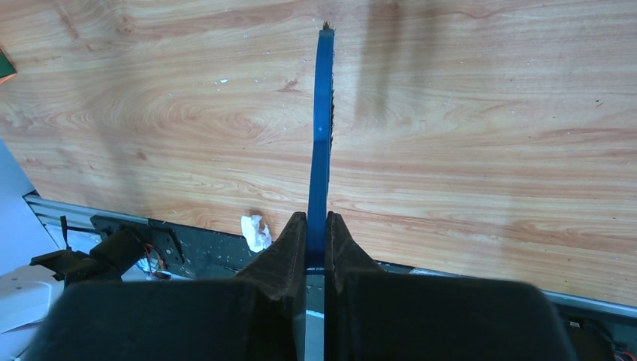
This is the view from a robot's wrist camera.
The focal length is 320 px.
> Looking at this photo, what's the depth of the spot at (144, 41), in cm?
33.8
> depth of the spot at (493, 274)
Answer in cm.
32.2
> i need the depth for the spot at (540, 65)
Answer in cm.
21.9
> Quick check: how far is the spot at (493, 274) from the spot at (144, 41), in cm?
43.4
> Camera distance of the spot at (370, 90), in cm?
27.3
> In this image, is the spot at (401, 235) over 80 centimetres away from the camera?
Nope
